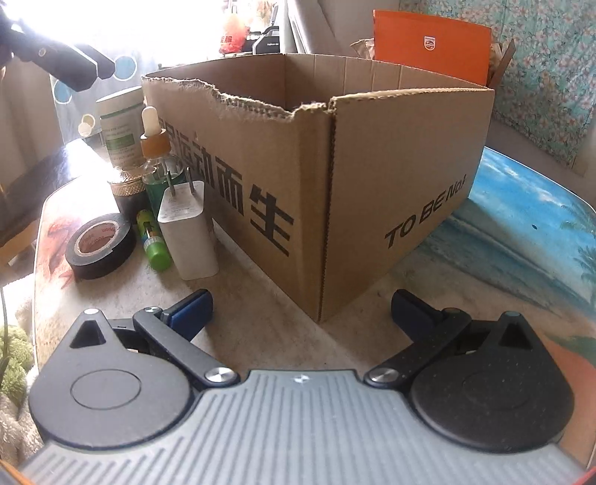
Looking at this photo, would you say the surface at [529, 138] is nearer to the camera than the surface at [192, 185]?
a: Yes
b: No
b
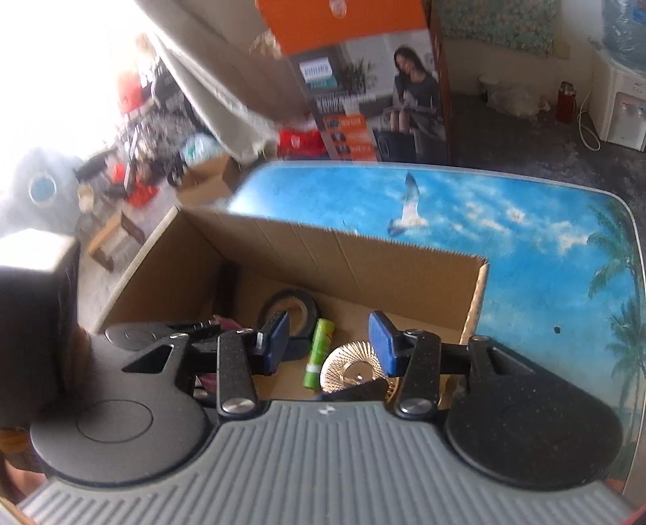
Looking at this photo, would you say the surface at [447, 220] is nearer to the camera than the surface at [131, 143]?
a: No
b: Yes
b
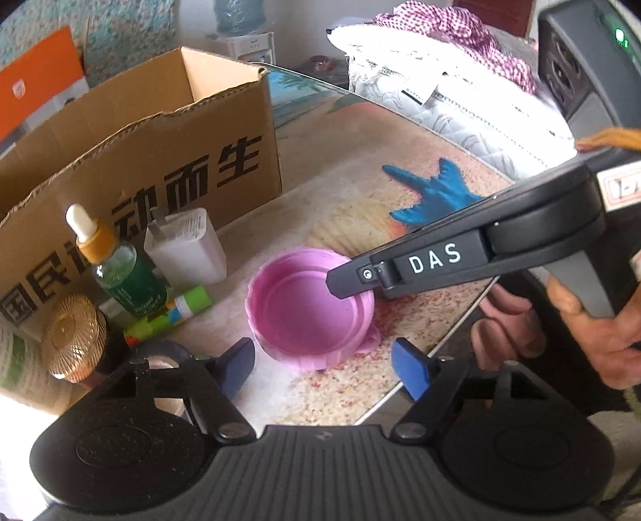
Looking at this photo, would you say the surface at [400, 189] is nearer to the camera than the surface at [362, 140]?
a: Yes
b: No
a
